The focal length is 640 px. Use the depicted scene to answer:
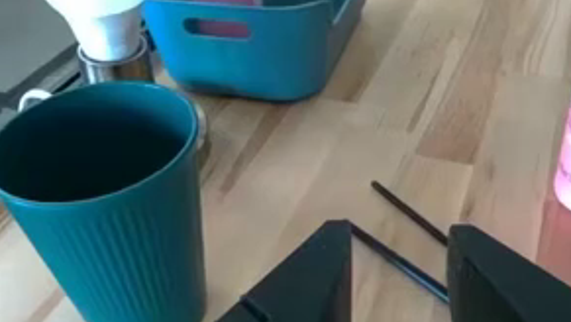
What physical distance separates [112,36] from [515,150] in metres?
0.246

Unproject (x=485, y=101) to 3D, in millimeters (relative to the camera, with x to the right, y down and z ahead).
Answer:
(141, -42, 434)

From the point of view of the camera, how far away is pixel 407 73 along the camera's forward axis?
1.547 ft

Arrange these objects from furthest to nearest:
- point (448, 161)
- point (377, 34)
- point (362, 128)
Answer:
1. point (377, 34)
2. point (362, 128)
3. point (448, 161)

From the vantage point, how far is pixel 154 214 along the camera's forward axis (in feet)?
0.805

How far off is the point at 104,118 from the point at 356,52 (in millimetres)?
262

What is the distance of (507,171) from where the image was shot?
0.374 m

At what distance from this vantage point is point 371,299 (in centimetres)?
31.0

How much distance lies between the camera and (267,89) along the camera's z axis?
44.1 cm

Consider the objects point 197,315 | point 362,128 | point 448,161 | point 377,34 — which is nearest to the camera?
point 197,315

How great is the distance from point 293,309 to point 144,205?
0.172 metres

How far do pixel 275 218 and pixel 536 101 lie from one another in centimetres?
20.7

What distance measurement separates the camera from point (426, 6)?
557 millimetres

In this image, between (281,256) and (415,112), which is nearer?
(281,256)

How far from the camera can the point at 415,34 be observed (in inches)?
20.41

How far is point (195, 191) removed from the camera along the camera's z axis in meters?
0.267

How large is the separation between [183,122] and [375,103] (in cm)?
20.6

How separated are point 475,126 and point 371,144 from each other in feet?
0.235

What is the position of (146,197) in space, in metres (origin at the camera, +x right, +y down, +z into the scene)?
(-0.050, 0.013, 0.237)

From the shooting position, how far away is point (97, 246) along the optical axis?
0.798ft

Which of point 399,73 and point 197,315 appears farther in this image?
point 399,73

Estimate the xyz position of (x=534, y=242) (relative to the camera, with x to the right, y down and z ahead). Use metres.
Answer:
(0.133, 0.043, 0.327)

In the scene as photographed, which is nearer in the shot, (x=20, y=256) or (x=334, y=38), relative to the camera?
(x=20, y=256)
